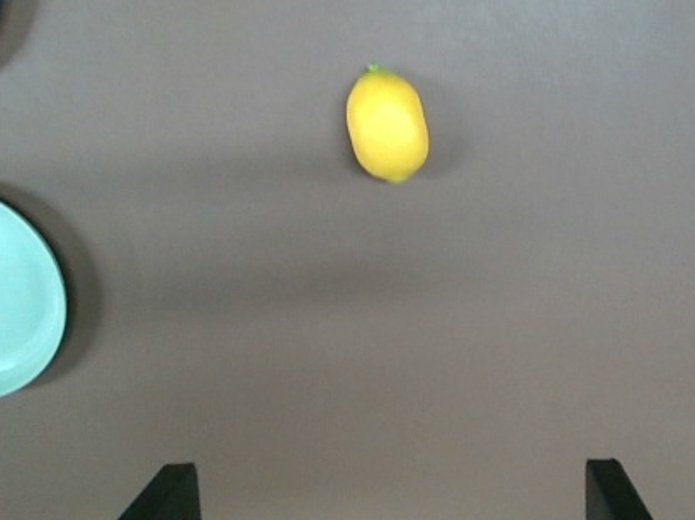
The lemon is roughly 2.3 in across.
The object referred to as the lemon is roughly 3.3 in long.
